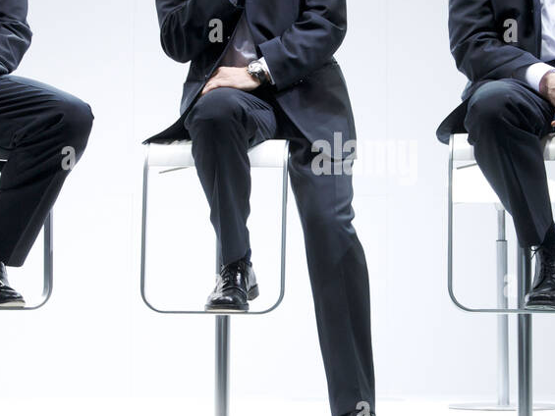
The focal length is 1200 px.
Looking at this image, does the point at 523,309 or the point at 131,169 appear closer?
the point at 523,309

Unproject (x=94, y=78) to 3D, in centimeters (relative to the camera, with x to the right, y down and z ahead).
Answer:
(-64, -46, 432)

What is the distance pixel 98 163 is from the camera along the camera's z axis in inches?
169

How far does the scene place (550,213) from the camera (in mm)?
2543

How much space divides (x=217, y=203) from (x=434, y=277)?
186cm

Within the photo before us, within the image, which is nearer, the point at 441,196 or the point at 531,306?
the point at 531,306

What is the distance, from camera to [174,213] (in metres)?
4.32

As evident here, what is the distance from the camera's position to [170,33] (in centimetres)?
281

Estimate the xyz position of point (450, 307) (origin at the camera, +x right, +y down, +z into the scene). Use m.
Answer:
(0.62, 0.36, 4.30)

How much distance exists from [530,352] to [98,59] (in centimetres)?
225

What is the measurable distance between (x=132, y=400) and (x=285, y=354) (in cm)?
58

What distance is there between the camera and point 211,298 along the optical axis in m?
2.50

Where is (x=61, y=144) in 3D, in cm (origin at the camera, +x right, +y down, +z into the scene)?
(-47, -14, 266)

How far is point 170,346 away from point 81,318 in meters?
0.33

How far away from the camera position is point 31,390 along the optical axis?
4.27 meters

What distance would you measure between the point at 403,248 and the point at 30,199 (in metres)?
1.90

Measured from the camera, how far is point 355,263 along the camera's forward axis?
8.63 ft

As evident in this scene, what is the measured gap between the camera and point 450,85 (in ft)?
14.1

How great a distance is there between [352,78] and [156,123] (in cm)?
71

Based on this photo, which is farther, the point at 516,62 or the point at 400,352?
the point at 400,352

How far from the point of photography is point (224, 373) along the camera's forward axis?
2.74 meters
